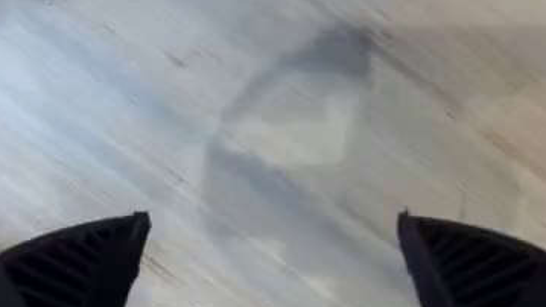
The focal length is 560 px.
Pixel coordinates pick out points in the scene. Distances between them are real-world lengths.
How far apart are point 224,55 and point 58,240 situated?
0.208 meters

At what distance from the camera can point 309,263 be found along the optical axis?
14.55 inches

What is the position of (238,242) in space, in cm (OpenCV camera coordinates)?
(-2.4, 6.0, 37.1)

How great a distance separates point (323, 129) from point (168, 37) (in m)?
0.112

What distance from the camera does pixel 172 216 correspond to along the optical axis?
0.372 metres

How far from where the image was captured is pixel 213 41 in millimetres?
345

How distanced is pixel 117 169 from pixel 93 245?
21.4cm

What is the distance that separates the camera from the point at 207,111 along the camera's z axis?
0.355m

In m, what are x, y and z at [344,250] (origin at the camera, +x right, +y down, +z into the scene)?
(0.047, 0.064, 0.365)

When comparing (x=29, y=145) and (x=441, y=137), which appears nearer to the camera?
(x=441, y=137)

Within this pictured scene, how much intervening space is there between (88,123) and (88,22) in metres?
0.065

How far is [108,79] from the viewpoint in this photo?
357mm

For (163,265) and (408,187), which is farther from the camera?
(163,265)

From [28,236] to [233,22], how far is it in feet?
0.679

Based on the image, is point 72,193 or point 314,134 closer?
point 314,134

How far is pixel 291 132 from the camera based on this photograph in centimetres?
35.2

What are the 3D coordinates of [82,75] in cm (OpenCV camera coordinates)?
(-12.2, -5.0, 35.8)

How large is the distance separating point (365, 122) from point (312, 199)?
60 millimetres

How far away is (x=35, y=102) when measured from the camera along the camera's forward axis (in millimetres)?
365

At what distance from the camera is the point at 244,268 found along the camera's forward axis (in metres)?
0.375

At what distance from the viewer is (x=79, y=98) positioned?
361 millimetres
